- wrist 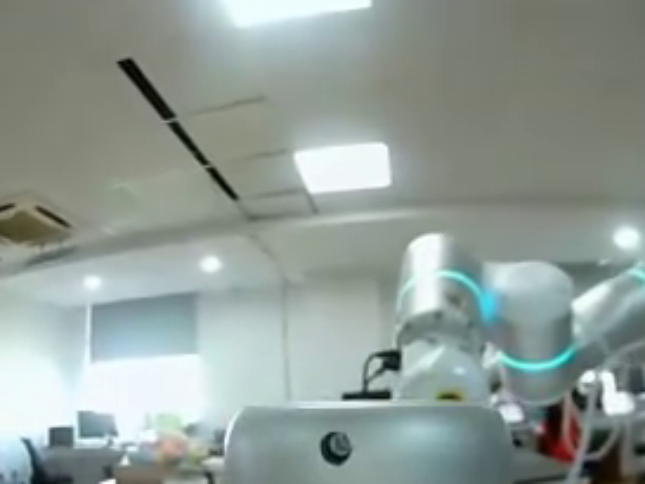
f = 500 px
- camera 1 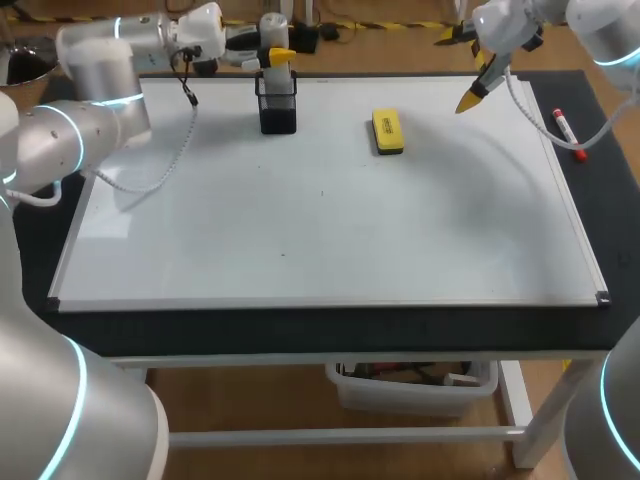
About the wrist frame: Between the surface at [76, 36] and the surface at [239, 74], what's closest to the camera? the surface at [76, 36]
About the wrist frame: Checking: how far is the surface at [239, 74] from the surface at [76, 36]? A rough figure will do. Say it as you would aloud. eighty-five centimetres
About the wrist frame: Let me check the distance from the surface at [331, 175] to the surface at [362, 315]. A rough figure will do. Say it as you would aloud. one hundred ninety-six centimetres
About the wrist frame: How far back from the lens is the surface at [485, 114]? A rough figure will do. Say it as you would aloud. two hundred eighty-four centimetres
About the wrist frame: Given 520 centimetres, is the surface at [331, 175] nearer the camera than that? yes
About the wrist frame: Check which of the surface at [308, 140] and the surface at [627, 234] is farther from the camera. the surface at [627, 234]
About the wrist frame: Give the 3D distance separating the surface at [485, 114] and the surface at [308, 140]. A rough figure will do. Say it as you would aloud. one hundred eight centimetres
